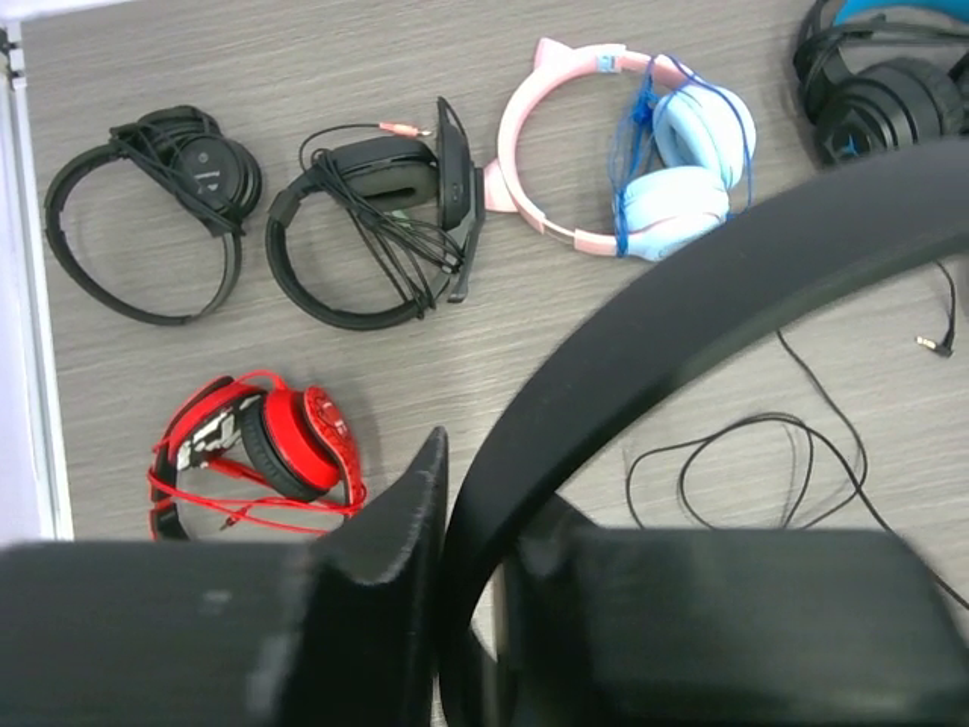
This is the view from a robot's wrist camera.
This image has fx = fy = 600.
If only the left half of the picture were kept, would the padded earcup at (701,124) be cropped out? yes
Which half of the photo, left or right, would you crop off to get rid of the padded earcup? right
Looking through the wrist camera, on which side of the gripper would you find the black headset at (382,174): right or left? left
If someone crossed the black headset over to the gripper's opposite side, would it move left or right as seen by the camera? right
